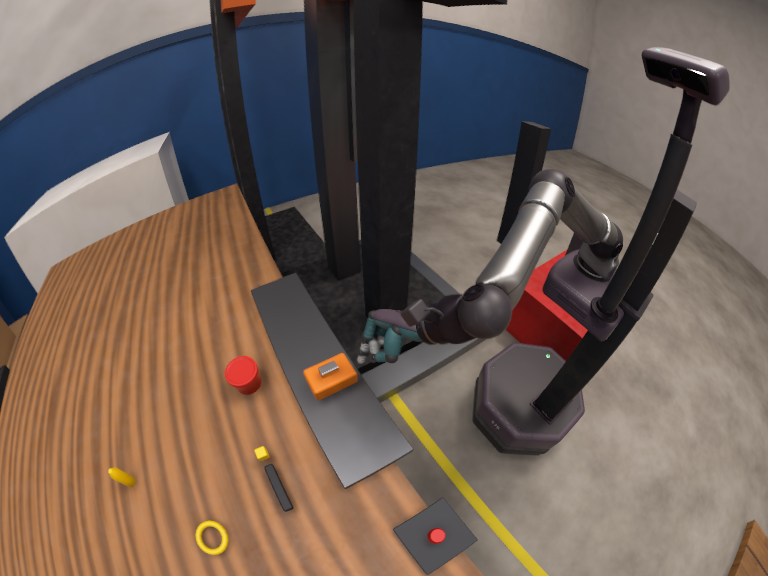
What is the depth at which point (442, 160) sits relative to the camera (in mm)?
3853

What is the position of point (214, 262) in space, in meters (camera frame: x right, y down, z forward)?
(-0.556, -0.084, 0.892)

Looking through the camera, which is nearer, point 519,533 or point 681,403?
point 519,533

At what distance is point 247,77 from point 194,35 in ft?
2.16

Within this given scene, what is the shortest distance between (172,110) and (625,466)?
400.9cm

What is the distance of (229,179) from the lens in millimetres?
2550

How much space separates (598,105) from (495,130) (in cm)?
314.3

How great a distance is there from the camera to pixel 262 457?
1.423 feet

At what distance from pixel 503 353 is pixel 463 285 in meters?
0.80

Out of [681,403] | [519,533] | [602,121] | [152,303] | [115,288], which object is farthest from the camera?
[602,121]

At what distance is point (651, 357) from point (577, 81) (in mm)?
5740

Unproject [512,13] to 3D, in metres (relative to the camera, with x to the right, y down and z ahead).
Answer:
(1.801, -3.847, 2.762)

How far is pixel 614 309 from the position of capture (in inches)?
24.66

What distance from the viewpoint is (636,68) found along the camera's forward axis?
10.777 ft

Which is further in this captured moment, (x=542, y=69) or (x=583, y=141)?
(x=583, y=141)

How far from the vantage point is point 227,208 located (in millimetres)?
1177

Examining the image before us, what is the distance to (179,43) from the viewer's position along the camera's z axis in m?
1.51

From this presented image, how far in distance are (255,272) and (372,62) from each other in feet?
2.42

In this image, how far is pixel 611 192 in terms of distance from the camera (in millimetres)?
3709

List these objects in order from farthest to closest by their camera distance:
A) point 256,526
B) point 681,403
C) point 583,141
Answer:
point 583,141 → point 681,403 → point 256,526

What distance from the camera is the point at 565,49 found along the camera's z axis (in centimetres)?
359.5

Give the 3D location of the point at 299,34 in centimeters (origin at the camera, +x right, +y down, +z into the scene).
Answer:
(-76.5, -229.4, 201.3)
